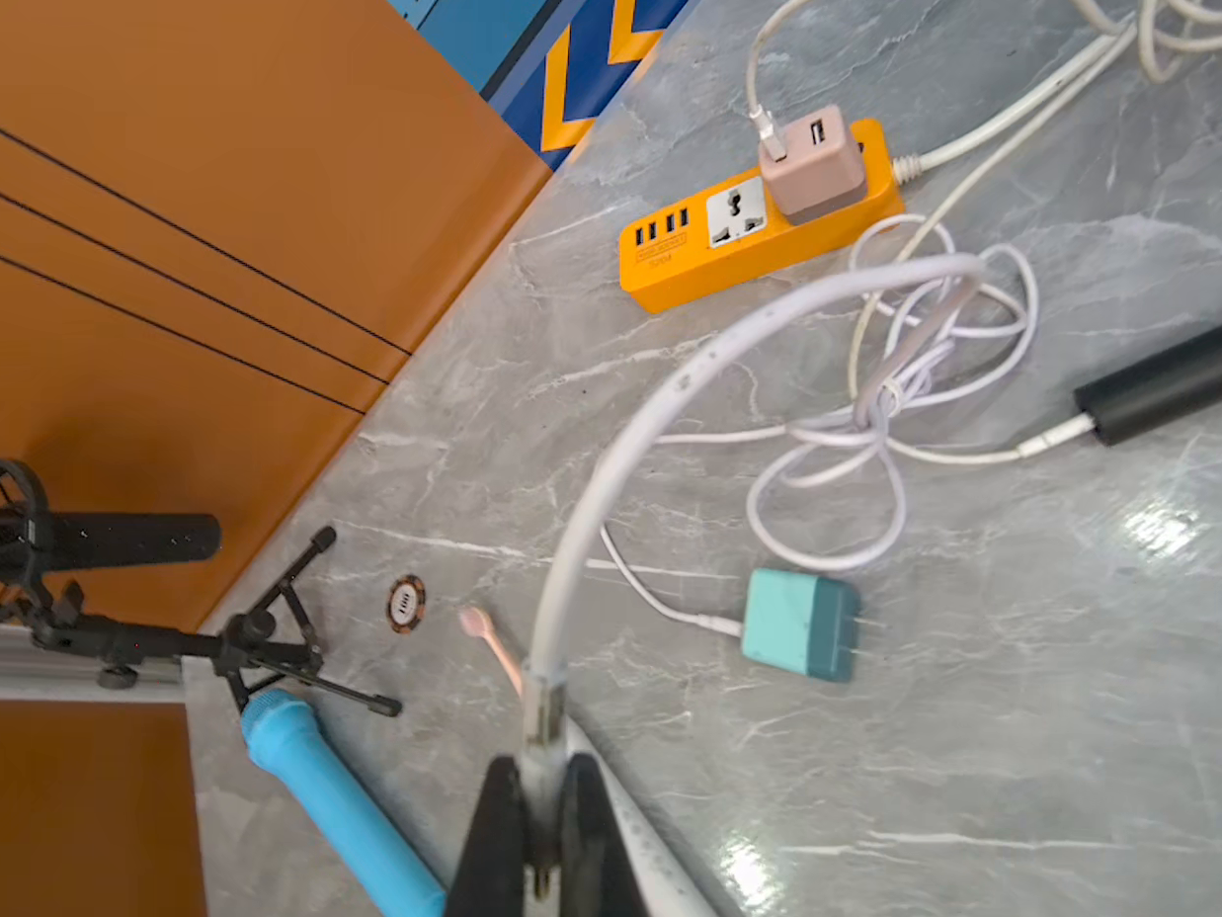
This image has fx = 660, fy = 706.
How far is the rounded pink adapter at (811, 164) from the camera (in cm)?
31.7
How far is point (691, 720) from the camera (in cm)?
34.2
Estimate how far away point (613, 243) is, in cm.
47.9
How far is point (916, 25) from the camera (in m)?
0.384
